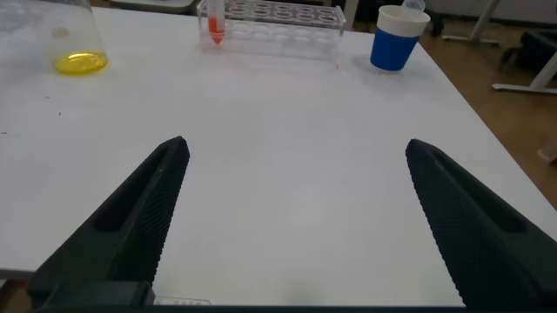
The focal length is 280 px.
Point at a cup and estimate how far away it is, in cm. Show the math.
Position in the image: (401, 26)
Endpoints: (375, 35), (415, 42)
Size in pixels = sqrt((415 - 375)**2 + (42 - 35)**2) = 41 px
Physical size ~ 6.3 cm
Depth = focal length * physical size / size in pixels = 280 * 6.3 / 41 = 43.0 cm
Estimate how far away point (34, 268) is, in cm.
21.1
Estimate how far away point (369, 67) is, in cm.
49.9
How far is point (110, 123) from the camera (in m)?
0.34
